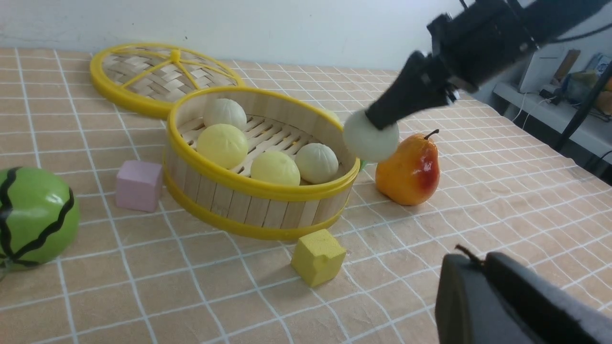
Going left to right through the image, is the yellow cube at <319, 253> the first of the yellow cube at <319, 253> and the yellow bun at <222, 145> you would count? No.
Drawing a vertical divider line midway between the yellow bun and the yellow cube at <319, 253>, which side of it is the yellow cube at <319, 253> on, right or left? Right.
